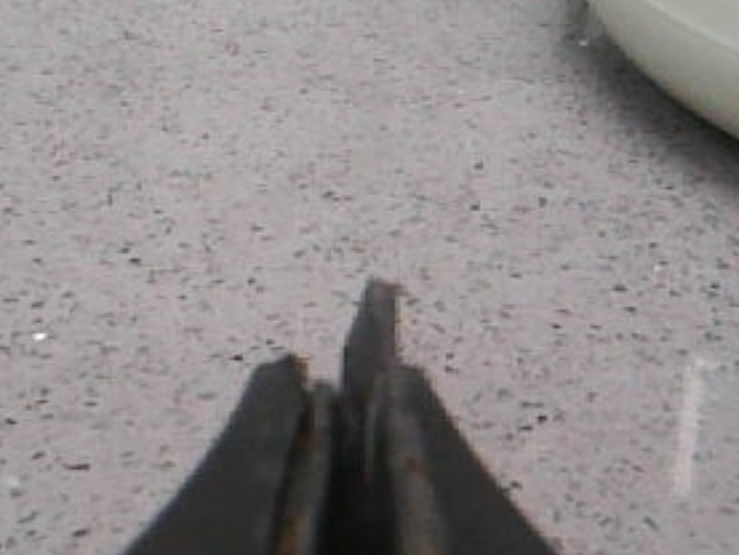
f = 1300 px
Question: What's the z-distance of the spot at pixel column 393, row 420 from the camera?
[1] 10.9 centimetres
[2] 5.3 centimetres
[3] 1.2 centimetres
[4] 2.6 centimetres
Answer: 1

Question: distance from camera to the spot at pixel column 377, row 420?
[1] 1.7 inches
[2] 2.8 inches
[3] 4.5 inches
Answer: 3

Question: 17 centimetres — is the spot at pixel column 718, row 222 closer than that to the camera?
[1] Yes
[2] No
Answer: 2

